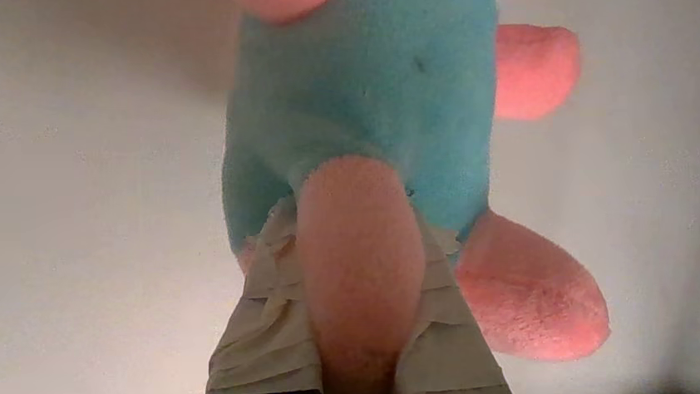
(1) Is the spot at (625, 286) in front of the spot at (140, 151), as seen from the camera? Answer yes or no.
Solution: no
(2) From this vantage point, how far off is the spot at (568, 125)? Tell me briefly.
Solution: The camera depth at the spot at (568, 125) is 44.1 centimetres.
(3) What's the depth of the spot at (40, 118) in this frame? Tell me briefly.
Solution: The spot at (40, 118) is at a depth of 20.6 centimetres.
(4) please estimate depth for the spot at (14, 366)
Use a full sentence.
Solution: The picture puts the spot at (14, 366) at a depth of 19.8 centimetres.
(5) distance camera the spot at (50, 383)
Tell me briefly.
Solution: The camera depth at the spot at (50, 383) is 20.7 centimetres.
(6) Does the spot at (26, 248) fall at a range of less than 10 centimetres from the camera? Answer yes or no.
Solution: no
